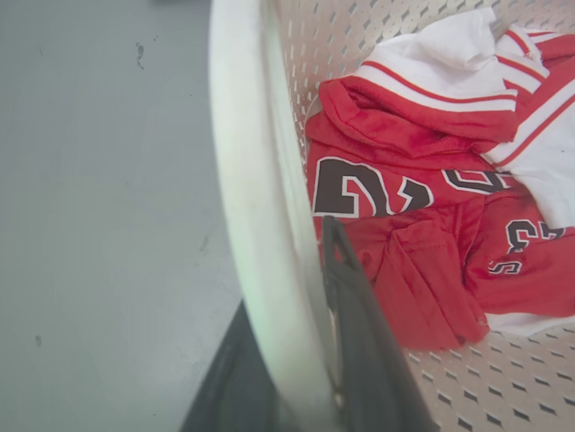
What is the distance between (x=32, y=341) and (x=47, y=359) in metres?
0.018

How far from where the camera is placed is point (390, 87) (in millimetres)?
186

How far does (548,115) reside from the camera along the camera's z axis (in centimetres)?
16.7

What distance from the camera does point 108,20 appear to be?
24.0 centimetres

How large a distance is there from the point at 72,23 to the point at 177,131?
0.128 metres

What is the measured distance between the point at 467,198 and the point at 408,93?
0.263ft

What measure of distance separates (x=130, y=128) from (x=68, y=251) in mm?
104

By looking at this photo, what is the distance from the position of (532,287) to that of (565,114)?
0.372 ft

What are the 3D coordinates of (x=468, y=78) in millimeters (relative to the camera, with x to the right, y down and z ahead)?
(117, -89, 176)

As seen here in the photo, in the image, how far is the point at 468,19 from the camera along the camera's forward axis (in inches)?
6.64

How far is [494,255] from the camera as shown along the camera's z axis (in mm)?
172

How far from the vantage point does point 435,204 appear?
18.7cm

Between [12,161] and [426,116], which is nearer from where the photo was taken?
[426,116]

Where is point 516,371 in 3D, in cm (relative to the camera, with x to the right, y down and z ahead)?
(12.0, 8.3, 14.2)

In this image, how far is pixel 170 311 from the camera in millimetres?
228

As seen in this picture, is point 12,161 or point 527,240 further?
point 12,161

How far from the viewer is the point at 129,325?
230 millimetres

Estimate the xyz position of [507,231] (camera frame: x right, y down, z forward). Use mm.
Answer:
(138, 10, 171)

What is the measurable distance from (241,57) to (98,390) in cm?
27.0

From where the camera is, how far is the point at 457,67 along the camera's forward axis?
171mm
